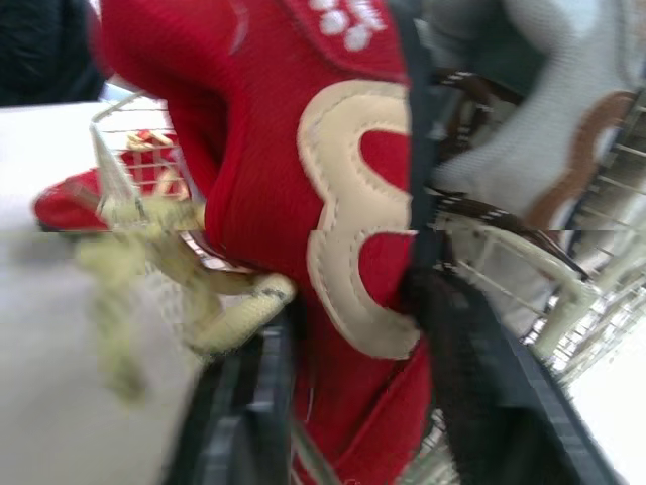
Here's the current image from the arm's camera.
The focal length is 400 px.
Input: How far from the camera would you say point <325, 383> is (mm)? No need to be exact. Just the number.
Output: 97
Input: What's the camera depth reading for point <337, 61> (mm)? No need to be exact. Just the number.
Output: 78
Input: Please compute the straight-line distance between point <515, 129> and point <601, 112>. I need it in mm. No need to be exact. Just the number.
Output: 25
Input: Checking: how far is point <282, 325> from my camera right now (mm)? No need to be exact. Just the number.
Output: 74
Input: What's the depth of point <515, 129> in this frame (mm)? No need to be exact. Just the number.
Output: 105
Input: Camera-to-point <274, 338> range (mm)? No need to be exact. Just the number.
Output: 70
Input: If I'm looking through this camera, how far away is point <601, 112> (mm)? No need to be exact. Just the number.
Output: 107
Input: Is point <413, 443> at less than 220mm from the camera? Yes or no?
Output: yes
